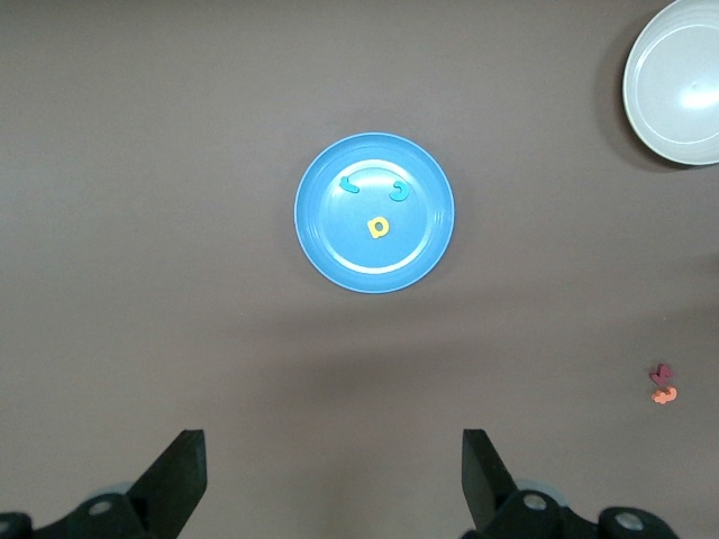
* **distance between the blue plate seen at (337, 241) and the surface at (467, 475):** 0.439 meters.
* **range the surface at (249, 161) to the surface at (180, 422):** 0.369 meters.
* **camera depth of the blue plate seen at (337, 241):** 0.561 meters.
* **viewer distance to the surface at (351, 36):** 0.533 meters.
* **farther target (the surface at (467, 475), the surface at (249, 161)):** The surface at (249, 161).
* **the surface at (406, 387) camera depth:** 0.592 meters.
